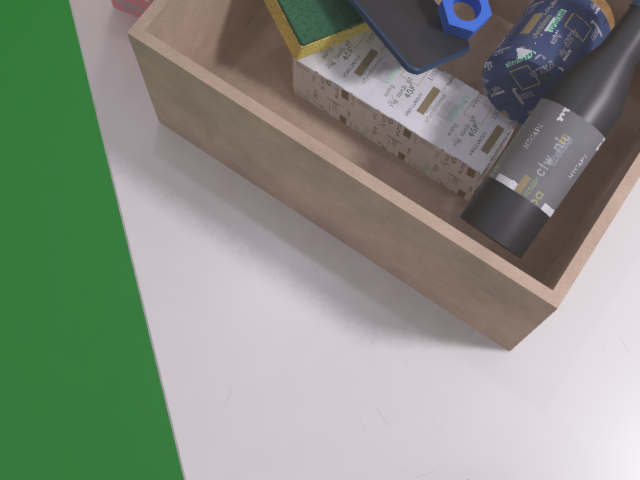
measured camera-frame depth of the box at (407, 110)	0.83 m
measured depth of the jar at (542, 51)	0.76 m
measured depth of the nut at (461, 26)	0.79 m
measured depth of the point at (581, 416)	0.83 m
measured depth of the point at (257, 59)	0.93 m
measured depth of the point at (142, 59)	0.78 m
